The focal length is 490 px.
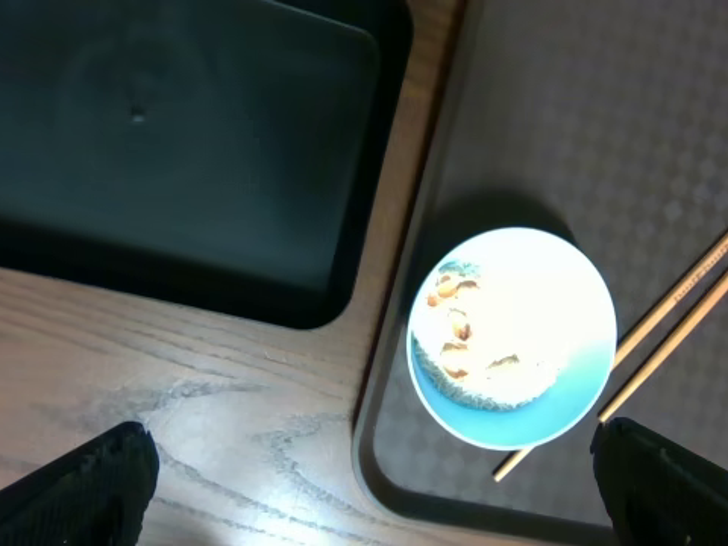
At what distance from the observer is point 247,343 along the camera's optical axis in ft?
0.956

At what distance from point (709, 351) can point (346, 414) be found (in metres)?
0.254

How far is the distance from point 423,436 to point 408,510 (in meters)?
0.046

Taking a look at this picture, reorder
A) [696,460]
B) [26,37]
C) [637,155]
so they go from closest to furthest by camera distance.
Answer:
[696,460] < [26,37] < [637,155]

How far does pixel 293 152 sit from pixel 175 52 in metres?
0.084

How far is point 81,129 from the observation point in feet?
0.882

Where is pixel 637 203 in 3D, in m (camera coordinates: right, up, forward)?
(0.181, 0.046, 0.322)

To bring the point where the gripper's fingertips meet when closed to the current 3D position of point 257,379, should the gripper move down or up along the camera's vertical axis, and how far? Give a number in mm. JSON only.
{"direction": "down", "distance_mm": 30}

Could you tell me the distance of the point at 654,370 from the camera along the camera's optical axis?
32.9cm

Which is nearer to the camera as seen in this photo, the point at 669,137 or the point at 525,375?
the point at 525,375

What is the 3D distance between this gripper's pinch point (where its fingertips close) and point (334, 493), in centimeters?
23.4

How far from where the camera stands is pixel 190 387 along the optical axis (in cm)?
28.8

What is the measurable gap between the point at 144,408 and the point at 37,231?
0.375 ft

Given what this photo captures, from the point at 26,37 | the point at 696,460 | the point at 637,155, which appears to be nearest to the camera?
the point at 696,460

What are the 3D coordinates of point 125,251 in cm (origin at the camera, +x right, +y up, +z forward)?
(-13.3, 1.2, 27.5)

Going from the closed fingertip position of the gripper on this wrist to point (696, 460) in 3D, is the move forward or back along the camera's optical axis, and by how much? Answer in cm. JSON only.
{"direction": "back", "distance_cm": 2.6}

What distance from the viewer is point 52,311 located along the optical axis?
27.4cm

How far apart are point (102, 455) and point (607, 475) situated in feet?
0.291

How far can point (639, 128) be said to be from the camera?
319 mm

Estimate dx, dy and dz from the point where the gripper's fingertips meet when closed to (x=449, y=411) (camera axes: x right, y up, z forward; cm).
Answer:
(4.9, -4.6, 18.7)

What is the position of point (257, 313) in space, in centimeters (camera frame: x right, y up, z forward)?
(-6.2, -2.3, 28.5)

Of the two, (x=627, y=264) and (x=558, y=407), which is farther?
(x=627, y=264)

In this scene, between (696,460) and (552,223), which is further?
(552,223)

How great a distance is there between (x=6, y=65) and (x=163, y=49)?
80 mm

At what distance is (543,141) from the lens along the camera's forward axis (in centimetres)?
31.0

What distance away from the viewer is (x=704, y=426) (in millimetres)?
337

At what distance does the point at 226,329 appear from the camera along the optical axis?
289 mm
